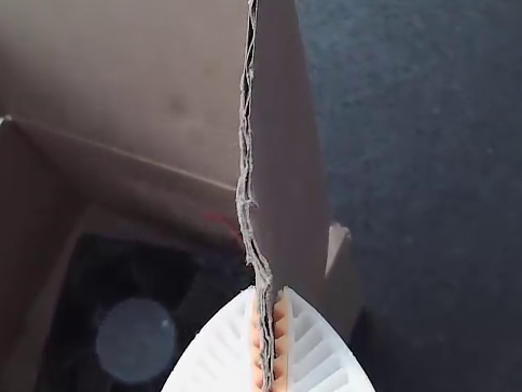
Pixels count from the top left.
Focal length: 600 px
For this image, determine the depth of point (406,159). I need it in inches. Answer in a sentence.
From the viewpoint of this photo, point (406,159) is 11.7 inches away.
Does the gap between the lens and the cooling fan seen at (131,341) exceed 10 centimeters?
yes
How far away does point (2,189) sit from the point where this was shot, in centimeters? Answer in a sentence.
Point (2,189) sits 26.7 centimeters from the camera.
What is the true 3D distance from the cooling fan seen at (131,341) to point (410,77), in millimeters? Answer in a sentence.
Measured in 3D, the distance from the cooling fan seen at (131,341) to point (410,77) is 205 millimeters.
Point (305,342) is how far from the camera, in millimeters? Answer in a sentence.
From the lens, point (305,342) is about 126 millimeters away.
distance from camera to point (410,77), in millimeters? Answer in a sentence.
The distance from the camera to point (410,77) is 319 millimeters.
